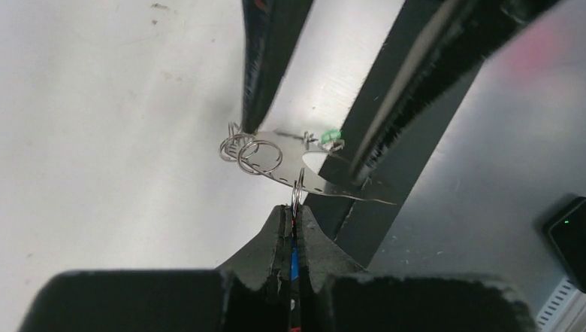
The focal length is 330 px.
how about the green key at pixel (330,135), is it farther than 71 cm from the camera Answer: No
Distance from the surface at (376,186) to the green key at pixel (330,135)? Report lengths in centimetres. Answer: 9.2 cm
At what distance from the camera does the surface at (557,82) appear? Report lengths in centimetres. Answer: 42.2 cm
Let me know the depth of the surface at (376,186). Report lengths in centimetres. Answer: 42.1 cm
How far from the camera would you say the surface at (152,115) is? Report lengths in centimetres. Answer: 35.9 cm
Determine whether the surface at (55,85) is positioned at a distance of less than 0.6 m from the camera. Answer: Yes
